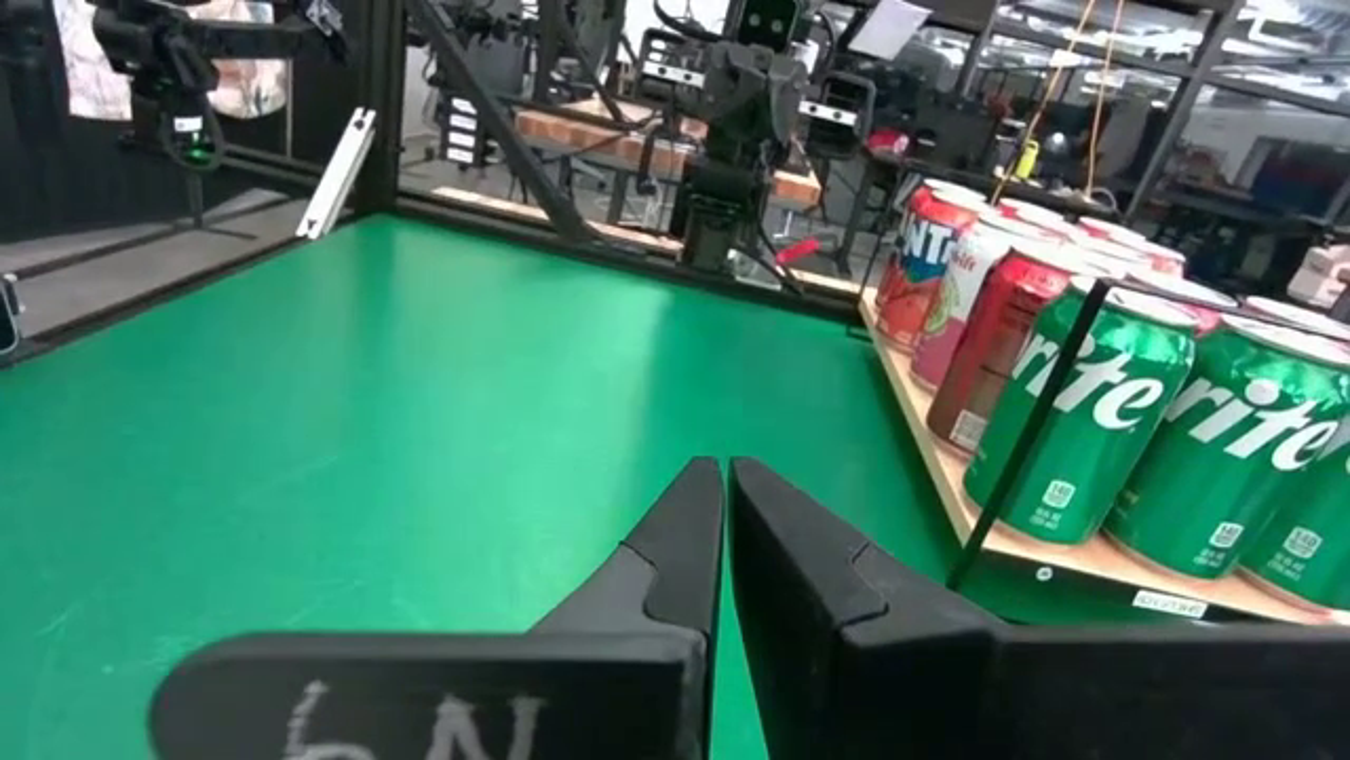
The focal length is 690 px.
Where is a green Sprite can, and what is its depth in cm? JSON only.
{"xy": [1258, 408], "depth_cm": 30.5}
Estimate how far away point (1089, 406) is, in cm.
31.4
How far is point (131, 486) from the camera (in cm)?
31.1
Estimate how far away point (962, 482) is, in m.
0.376
